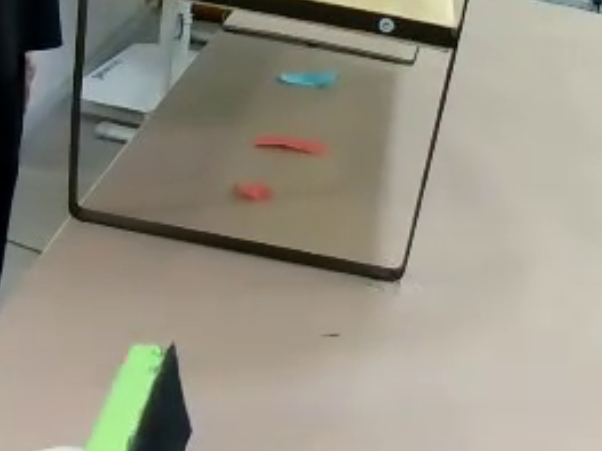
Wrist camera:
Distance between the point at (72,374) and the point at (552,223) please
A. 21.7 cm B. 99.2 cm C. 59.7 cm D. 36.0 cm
D. 36.0 cm
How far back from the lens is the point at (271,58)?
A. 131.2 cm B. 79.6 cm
B. 79.6 cm
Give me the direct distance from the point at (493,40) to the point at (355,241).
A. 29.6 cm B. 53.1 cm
B. 53.1 cm
